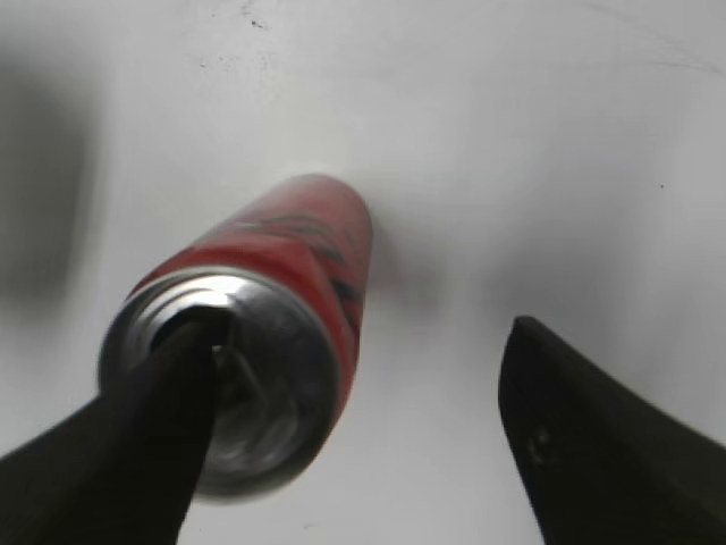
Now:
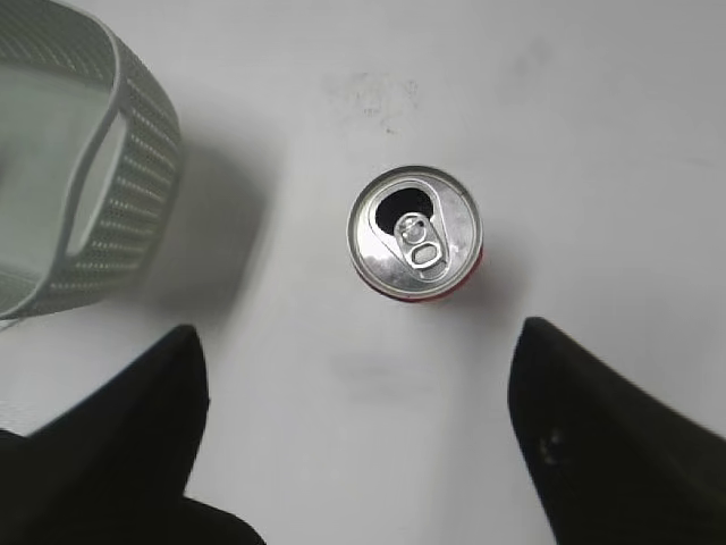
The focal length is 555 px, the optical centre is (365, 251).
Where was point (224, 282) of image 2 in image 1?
[35, 263]
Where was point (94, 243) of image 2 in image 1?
out of view
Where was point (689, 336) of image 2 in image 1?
[641, 314]
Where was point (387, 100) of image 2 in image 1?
out of view
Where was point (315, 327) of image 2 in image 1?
hidden
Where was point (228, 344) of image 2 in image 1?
[59, 343]
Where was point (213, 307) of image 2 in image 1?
[28, 296]
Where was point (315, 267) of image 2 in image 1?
[160, 240]
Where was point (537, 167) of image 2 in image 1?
[460, 90]
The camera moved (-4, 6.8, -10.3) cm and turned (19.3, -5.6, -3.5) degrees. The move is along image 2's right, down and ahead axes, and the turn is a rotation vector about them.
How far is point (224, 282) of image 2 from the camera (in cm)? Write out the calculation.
In image 1: (35, 263)
Lens distortion: small
Corrected for the turn = (35, 263) rotated by (-19.3, 5.6, 3.5) degrees = (82, 434)
Disparity in y = 434 − 282 = 152 px
Pixels from centre = 434 − 251 = 183 px
Depth = (focal length × move down − pixels from centre × move ahead) / disparity = (555 × 6.8 − 183 × (-10.3)) / 152 = (3774 − (-1884.9)) / 152 = 5658.9 / 152 = 37.2 cm
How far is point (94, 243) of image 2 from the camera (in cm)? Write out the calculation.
In image 1: out of view, so can't triangulate
Depth ≈ 26.8 cm
